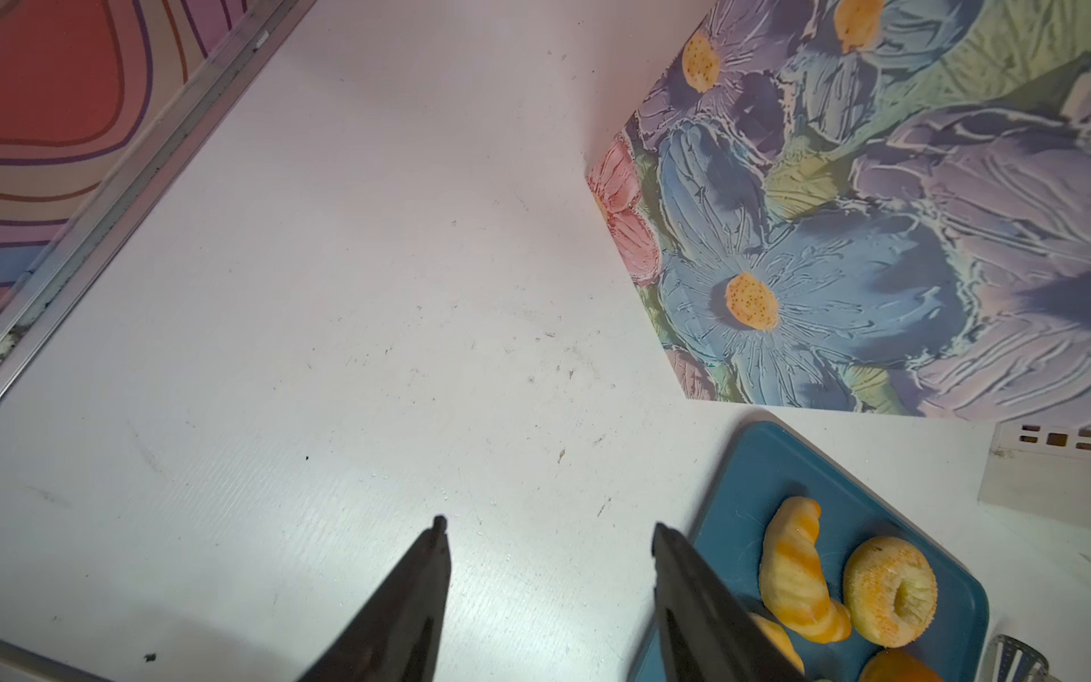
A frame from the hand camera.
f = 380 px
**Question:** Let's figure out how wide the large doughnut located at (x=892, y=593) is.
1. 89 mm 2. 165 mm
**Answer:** 1

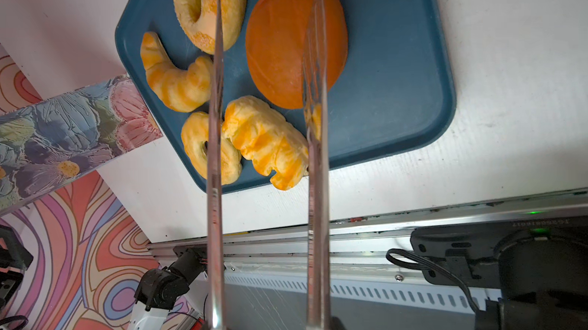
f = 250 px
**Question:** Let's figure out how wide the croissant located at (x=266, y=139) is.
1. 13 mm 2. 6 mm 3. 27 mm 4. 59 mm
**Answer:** 4

